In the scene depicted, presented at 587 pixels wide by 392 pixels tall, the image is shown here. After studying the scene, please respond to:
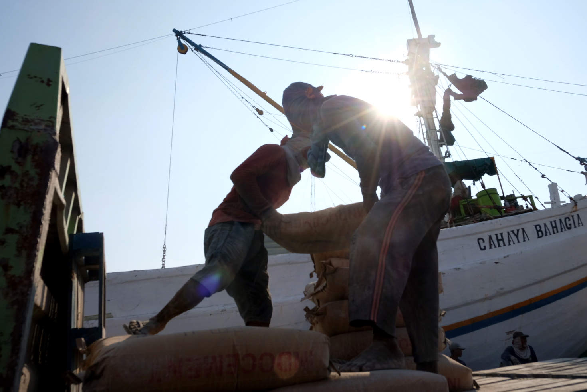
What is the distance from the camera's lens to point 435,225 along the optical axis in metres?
2.11

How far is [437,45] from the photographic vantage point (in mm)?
18250

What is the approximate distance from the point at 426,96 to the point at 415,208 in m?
16.6

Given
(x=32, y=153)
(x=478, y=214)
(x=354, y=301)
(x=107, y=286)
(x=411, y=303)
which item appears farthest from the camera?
(x=478, y=214)

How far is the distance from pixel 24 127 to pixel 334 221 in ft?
5.43

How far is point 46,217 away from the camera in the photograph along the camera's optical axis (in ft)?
3.82

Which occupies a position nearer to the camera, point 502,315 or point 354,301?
point 354,301

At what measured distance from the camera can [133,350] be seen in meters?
1.32

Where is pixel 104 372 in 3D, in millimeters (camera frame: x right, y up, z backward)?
(-507, -472, -1279)

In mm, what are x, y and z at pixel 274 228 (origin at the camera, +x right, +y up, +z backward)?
(-103, -179, -2654)

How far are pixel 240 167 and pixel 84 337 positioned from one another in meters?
1.22

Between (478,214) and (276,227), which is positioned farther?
(478,214)

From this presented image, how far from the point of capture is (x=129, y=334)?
228cm

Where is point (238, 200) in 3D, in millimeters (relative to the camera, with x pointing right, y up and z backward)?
(-329, -25, -2842)

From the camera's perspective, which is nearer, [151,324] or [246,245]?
[151,324]

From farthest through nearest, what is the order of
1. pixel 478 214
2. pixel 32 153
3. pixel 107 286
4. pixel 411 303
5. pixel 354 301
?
pixel 478 214 → pixel 107 286 → pixel 411 303 → pixel 354 301 → pixel 32 153

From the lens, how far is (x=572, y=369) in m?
2.81

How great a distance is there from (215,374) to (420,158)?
1.24m

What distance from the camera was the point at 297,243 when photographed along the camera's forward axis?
2.62 meters

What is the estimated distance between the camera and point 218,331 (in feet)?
4.87

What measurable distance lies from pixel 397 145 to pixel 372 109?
0.70 feet

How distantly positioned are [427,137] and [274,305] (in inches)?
452

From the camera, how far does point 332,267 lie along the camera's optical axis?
10.7 ft
